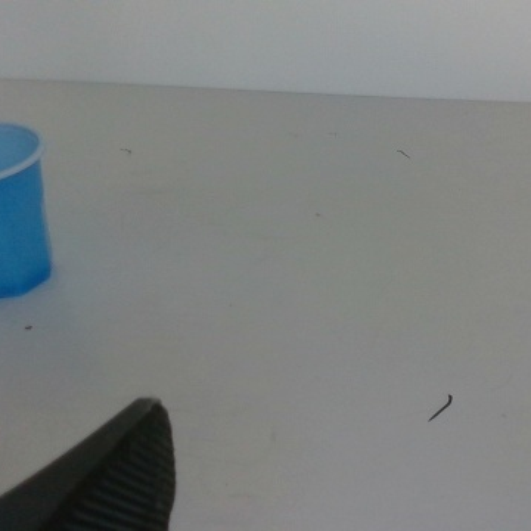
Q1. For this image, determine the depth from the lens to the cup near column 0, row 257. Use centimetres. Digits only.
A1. 35.4

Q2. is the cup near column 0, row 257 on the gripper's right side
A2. No.

